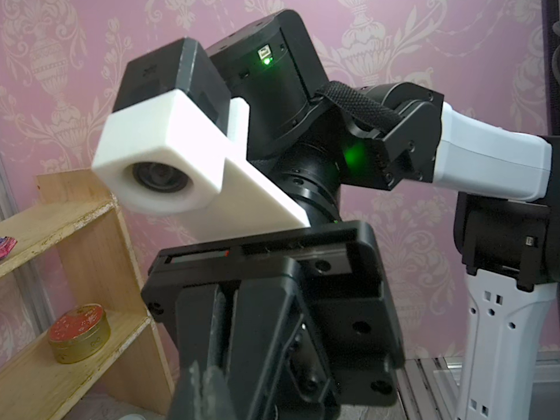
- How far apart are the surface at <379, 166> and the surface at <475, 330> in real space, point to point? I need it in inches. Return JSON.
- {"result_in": 11.3}
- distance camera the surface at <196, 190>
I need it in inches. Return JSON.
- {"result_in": 4.8}
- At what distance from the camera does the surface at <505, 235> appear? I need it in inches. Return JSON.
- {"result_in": 16.9}
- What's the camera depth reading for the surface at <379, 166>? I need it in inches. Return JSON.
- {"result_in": 10.0}
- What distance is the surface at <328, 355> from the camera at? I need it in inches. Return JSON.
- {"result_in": 6.9}
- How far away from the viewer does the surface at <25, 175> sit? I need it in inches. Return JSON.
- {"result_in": 28.8}
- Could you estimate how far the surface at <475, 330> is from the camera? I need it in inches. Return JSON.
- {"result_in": 18.3}
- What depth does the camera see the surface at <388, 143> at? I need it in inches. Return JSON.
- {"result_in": 9.6}
